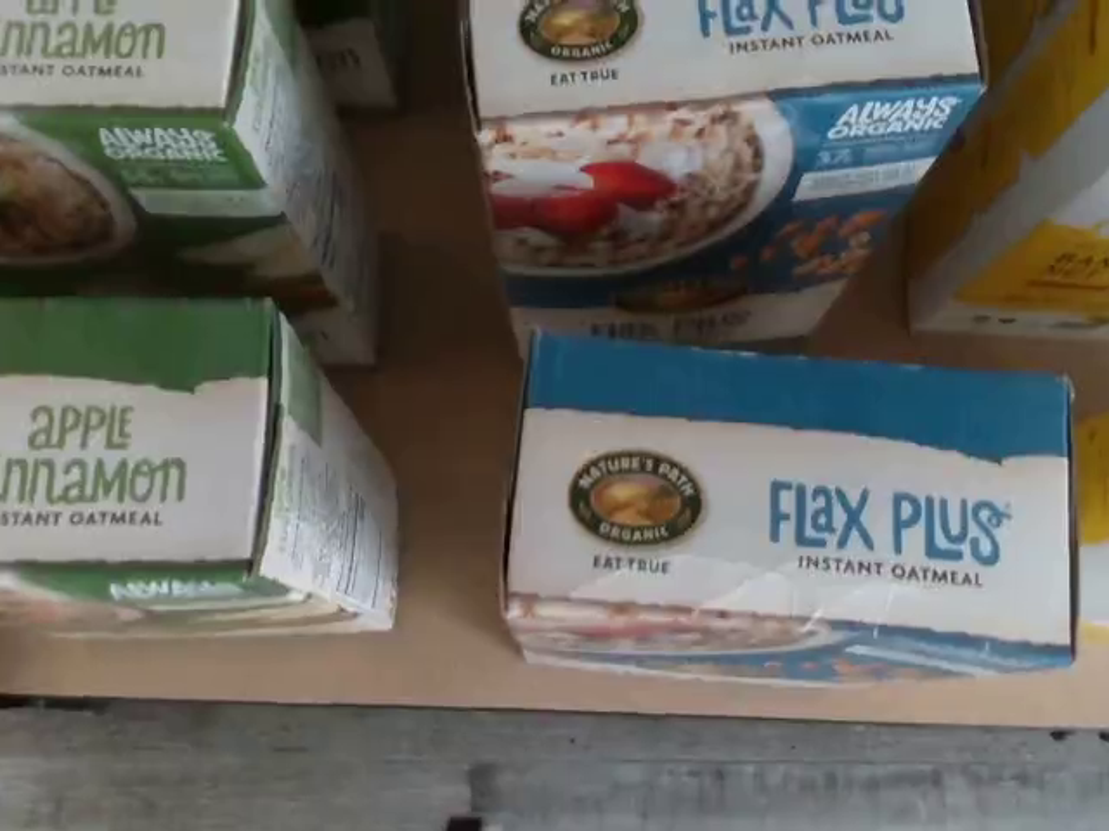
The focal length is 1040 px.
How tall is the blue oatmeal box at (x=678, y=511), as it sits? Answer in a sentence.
The blue oatmeal box at (x=678, y=511) rises 0.206 m from the shelf.
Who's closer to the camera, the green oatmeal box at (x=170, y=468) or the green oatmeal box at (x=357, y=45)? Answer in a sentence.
Comparing how far the green oatmeal box at (x=170, y=468) and the green oatmeal box at (x=357, y=45) are from the camera, the nearer is the green oatmeal box at (x=170, y=468).
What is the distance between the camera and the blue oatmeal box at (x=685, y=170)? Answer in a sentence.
Along the camera's viewing axis, the blue oatmeal box at (x=685, y=170) is 0.278 m out.
